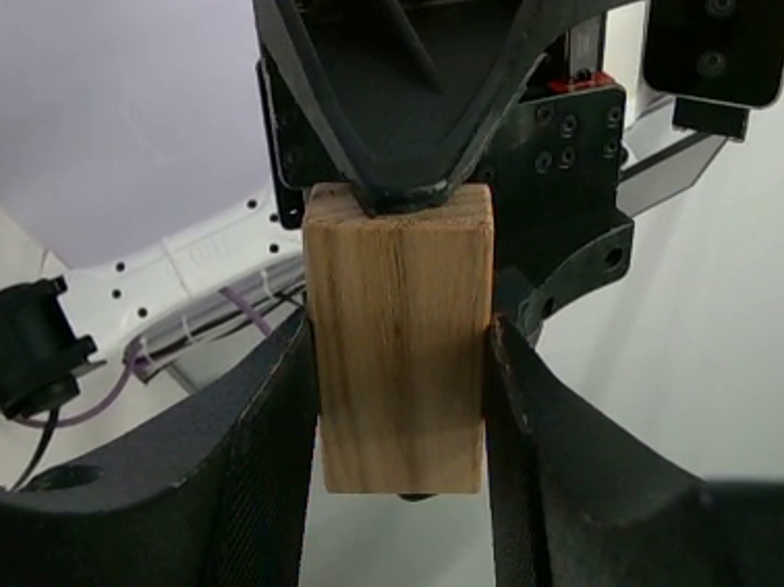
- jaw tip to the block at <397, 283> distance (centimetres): 1.7
